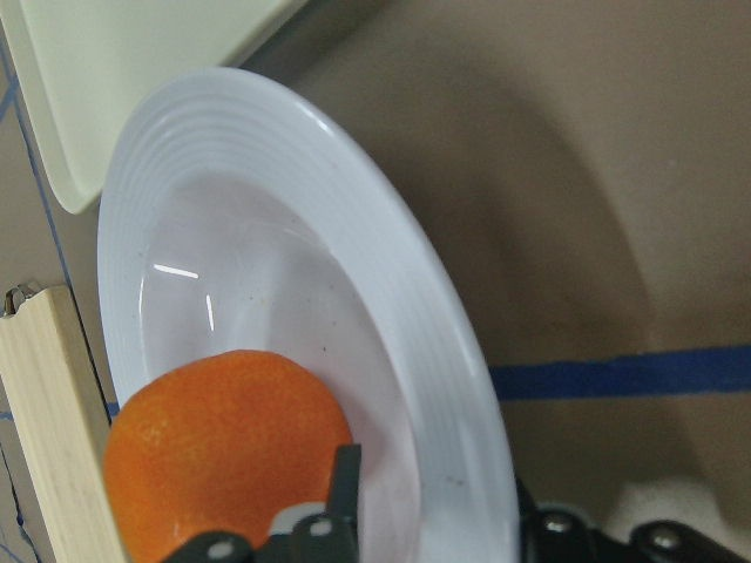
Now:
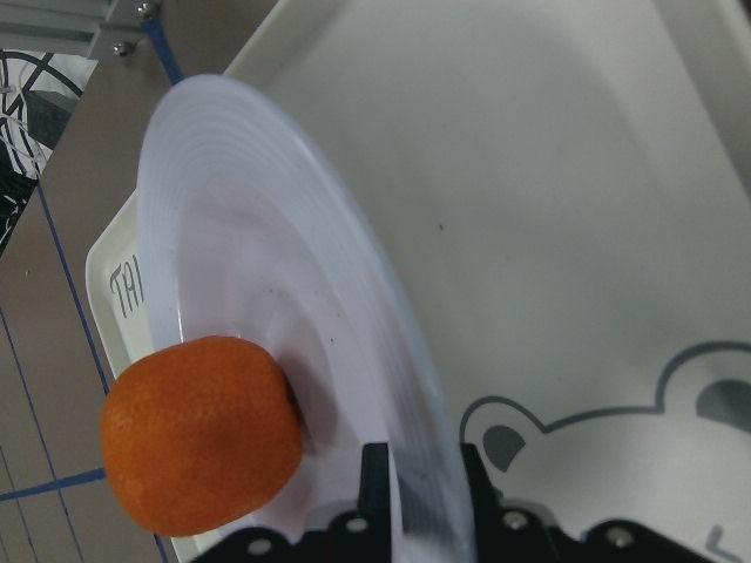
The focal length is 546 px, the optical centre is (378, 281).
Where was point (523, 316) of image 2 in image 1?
out of view
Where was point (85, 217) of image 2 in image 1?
out of view
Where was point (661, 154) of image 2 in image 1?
out of view
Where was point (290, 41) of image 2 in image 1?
out of view
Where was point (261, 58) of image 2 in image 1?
out of view
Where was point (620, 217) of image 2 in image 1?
out of view
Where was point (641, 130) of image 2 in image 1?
out of view
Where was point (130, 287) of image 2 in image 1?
out of view
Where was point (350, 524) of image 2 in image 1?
on the gripper
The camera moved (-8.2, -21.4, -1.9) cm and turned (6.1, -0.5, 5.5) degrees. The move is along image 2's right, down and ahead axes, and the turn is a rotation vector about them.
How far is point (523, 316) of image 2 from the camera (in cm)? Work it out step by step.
Same point in image 1: out of view, so can't triangulate
Depth ≈ 16.7 cm
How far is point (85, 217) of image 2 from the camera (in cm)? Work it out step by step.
Same point in image 1: out of view, so can't triangulate
Depth ≈ 38.1 cm
